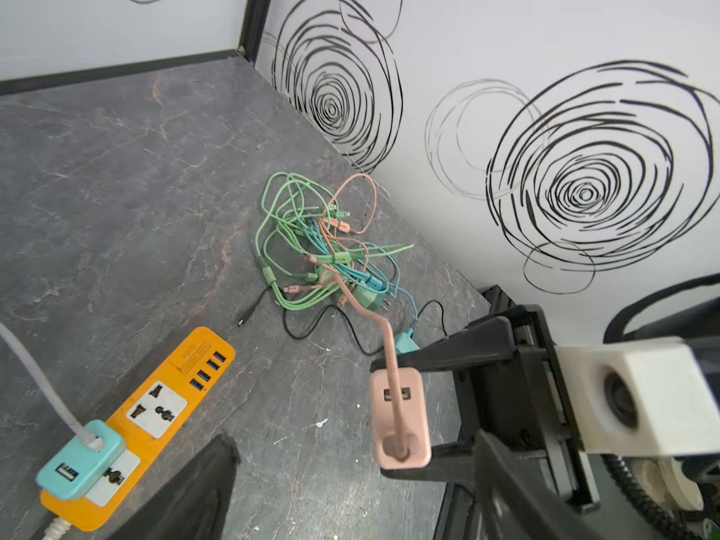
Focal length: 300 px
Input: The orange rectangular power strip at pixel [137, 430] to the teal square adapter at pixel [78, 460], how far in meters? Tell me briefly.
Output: roughly 0.055 m
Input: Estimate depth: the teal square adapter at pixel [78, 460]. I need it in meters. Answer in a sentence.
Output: That's 0.193 m.
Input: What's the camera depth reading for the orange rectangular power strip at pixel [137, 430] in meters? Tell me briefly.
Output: 0.247 m, roughly.
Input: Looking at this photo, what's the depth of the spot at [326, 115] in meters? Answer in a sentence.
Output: The spot at [326, 115] sits about 0.668 m away.
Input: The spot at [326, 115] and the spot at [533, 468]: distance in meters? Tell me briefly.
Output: Around 0.681 m.
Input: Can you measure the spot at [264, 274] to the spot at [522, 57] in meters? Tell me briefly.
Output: Approximately 0.490 m.
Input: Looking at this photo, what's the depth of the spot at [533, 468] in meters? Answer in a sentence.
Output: The camera is 0.145 m from the spot at [533, 468].
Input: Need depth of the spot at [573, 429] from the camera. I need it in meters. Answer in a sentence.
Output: It's roughly 0.155 m from the lens.
